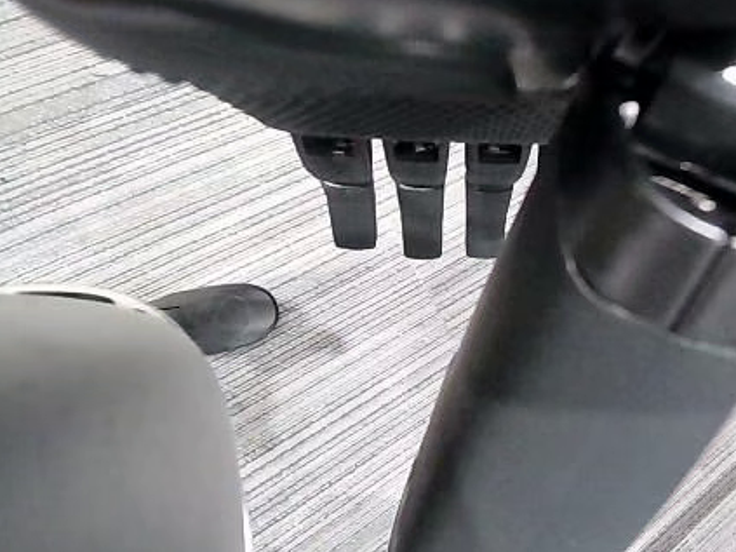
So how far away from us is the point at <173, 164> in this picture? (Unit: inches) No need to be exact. 23 in.
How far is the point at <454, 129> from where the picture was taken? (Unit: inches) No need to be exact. 3 in.
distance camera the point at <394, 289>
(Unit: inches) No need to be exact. 23 in.
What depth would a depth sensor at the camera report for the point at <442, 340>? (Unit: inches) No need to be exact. 23 in.
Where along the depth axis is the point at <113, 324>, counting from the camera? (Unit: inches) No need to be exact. 6 in.
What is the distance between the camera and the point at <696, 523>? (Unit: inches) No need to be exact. 23 in.
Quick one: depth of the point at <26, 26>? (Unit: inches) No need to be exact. 23 in.
